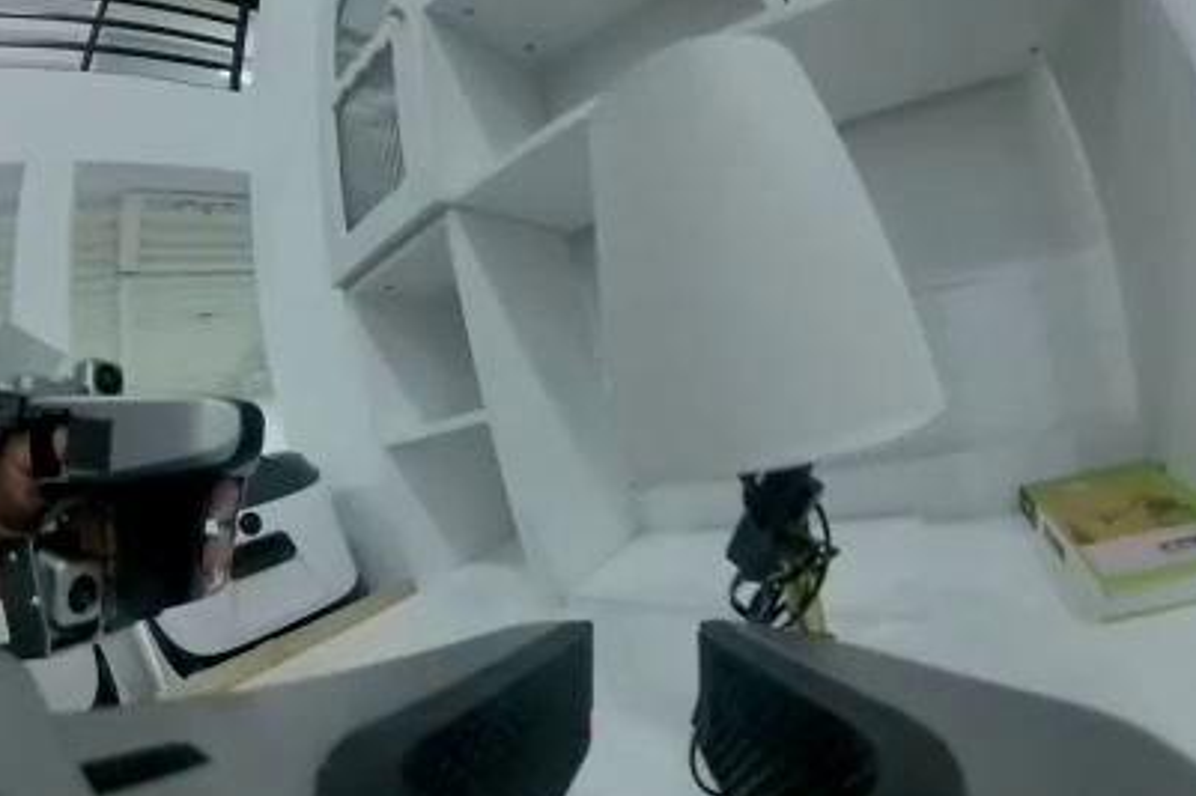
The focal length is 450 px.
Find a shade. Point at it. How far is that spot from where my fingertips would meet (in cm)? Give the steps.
Where the fingertips would meet: at (594, 613), depth ≈ 10.7 cm
Shade: at (753, 281), depth ≈ 14.6 cm
Ahead = object depth - fingertip depth = 14.6 - 10.7 = 3.9 cm
Right of the fingertips ≈ 5.1 cm
Down from the fingertips ≈ -9.3 cm
Total distance = √(ahead² + right² + down²) = √(3.9² + 5.1² + (-9.3)²) = 11.3 cm
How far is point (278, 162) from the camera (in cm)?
133.6
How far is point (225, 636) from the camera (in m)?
0.695
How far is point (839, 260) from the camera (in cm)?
14.2
